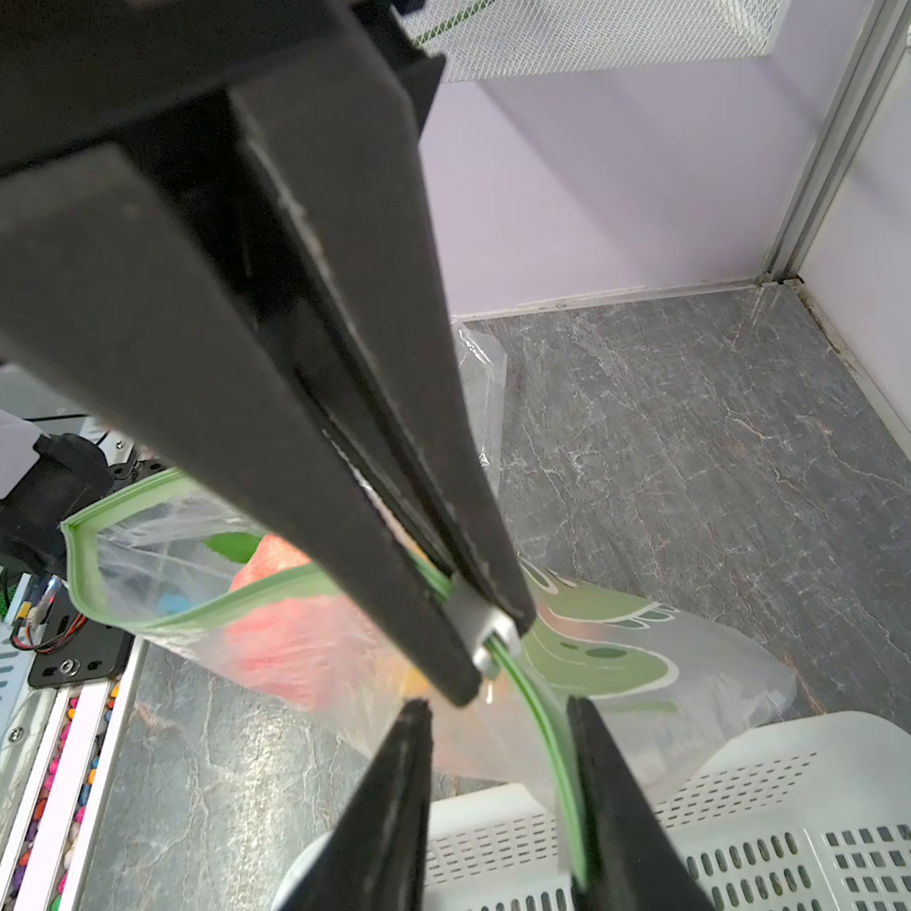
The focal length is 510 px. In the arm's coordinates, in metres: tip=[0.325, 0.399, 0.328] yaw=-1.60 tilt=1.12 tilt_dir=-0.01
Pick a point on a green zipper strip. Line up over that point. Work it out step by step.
Green zipper strip: at (553, 757)
Going straight down, the gripper lands at: (504, 816)
Offset right in the image ~ 0.010 m
Offset up in the image ~ -0.005 m, ignoring height (the point only appears above the landing spot because of the viewpoint)
Image right, in the arm's axes = (cos(yaw), sin(yaw)) = (cos(-1.60), sin(-1.60)) = (-0.029, -1.000)
Image up, in the arm's axes = (-sin(yaw), cos(yaw)) = (1.000, -0.029)
Move = offset right * image right + offset up * image up = 0.010 * (-0.029, -1.000) + (-0.005) * (1.000, -0.029) = (-0.005, -0.010) m
Goal = tip + move = (0.325, 0.399) + (-0.005, -0.010) = (0.320, 0.389) m
Distance to move = sqrt((-0.005)**2 + (-0.010)**2) = 0.011 m
Lined up already (within 0.02 m)? 0.011 < 0.02, so yes
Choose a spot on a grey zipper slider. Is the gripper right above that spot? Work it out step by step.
Grey zipper slider: at (481, 624)
Going straight down, the gripper lands at: (504, 816)
Offset right in the image ~ -0.001 m
Offset up in the image ~ 0.012 m
Image right, in the arm's axes = (cos(yaw), sin(yaw)) = (cos(-1.60), sin(-1.60)) = (-0.029, -1.000)
Image up, in the arm's axes = (-sin(yaw), cos(yaw)) = (1.000, -0.029)
Move = offset right * image right + offset up * image up = -0.001 * (-0.029, -1.000) + 0.012 * (1.000, -0.029) = (0.012, 0.001) m
Goal = tip + move = (0.325, 0.399) + (0.012, 0.001) = (0.337, 0.400) m
Distance to move = sqrt(0.012**2 + 0.001**2) = 0.012 m
Lined up (within 0.02 m)? 0.012 < 0.02, so yes
